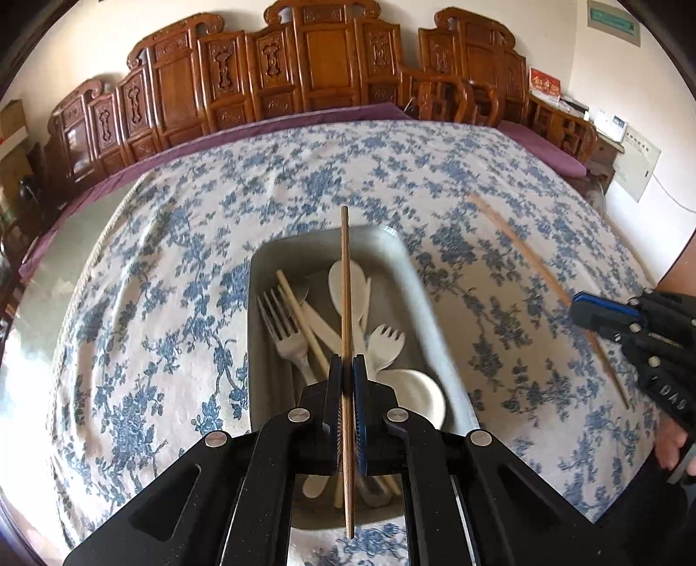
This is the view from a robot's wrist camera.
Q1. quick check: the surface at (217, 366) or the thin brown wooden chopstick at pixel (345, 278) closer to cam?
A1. Should be the thin brown wooden chopstick at pixel (345, 278).

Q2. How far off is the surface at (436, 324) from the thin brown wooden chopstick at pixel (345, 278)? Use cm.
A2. Estimated: 7 centimeters.

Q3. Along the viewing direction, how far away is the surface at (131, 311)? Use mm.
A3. 241 millimeters.

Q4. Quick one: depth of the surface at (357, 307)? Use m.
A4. Maybe 0.23 meters.

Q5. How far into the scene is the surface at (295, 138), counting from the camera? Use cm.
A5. 49 centimeters from the camera.

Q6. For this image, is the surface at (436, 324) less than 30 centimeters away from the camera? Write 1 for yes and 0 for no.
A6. 1

